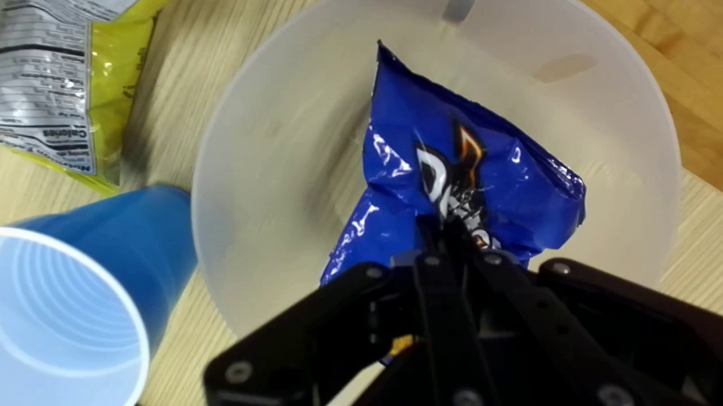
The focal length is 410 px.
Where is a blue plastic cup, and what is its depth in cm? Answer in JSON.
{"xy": [99, 260], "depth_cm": 14.6}
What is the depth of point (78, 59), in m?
0.203
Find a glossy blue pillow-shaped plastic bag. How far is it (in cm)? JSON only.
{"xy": [455, 164], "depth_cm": 15.2}
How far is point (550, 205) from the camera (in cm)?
15.1
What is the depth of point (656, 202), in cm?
21.0
